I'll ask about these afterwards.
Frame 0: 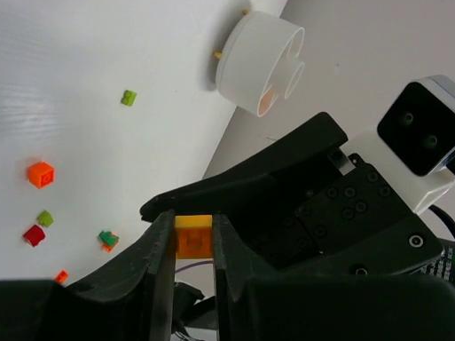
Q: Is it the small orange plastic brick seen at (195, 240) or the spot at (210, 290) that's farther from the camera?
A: The more distant is the spot at (210, 290).
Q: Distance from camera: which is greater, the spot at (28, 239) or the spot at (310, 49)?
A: The spot at (310, 49), by depth.
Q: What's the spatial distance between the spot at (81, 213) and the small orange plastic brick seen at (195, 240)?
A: I get 12.4in.
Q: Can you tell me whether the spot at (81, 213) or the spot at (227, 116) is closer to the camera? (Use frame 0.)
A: It's the spot at (81, 213).
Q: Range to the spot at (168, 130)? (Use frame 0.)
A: The camera is 20.3in from the spot at (168, 130).
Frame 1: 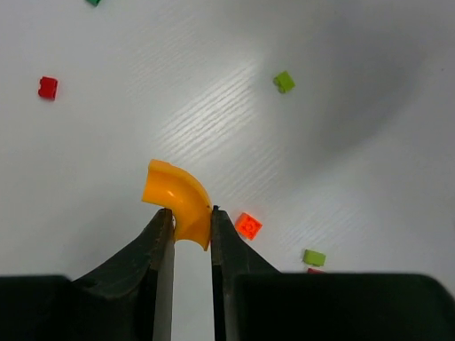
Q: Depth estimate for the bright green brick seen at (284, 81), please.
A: Depth: 11.6in.
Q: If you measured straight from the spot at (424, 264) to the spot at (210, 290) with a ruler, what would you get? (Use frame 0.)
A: The distance is about 34.3in.
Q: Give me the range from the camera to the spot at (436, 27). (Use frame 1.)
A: 12.9in from the camera.
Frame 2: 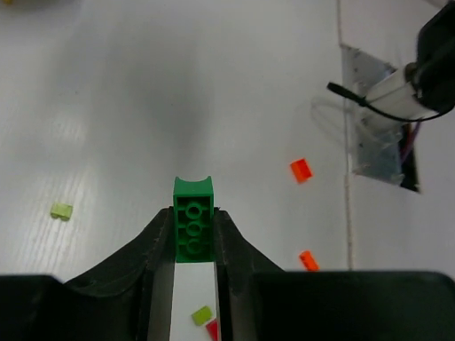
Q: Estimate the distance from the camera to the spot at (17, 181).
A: The spot at (17, 181) sits about 10.9in away.
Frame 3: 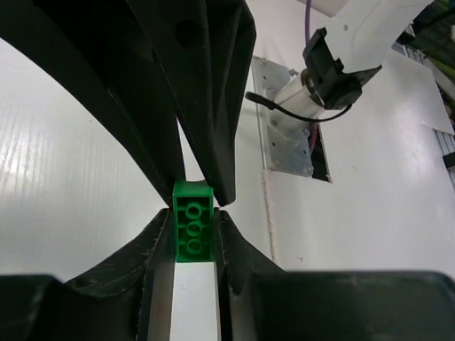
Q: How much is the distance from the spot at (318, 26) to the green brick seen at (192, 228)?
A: The distance is about 26.7in.
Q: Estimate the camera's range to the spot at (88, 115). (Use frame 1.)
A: Estimated at 10.6in.
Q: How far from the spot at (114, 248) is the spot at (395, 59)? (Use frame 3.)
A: That's roughly 32.4in.
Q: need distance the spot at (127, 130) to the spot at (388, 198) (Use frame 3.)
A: ~23.3in
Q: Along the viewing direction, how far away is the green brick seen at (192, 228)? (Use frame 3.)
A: It's roughly 5.6in from the lens.
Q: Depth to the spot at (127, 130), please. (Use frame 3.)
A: Maybe 4.9in.
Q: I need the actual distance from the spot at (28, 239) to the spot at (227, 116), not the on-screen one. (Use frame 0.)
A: I'd say 20.0in.
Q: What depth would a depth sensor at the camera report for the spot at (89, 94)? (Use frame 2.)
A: The spot at (89, 94) sits about 12.9in away.
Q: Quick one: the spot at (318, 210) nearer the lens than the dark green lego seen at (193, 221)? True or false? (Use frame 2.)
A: False
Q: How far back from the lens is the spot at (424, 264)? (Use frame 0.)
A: It's about 6.5in away.
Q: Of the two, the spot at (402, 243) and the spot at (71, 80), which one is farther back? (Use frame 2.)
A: The spot at (402, 243), it's more distant.
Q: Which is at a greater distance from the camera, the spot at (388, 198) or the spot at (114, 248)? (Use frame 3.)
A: The spot at (388, 198) is further away.
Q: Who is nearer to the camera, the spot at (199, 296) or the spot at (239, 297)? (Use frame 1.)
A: The spot at (239, 297), it seems.
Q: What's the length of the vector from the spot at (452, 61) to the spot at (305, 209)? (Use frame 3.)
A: My estimate is 135.5in.
